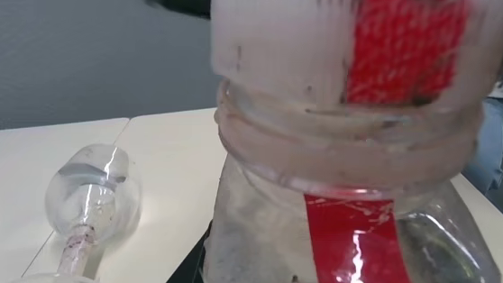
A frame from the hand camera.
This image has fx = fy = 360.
Jaw opening for the narrow stem @ (80,243)? (in cm) Answer in a sentence.
Answer:
The breadth of the narrow stem @ (80,243) is about 1.7 centimeters.
What's the distance from my viewpoint to the narrow stem @ (80,243)? (in cm) Answer in a sentence.
Answer:
In this image, the depth of the narrow stem @ (80,243) is roughly 26.1 centimeters.
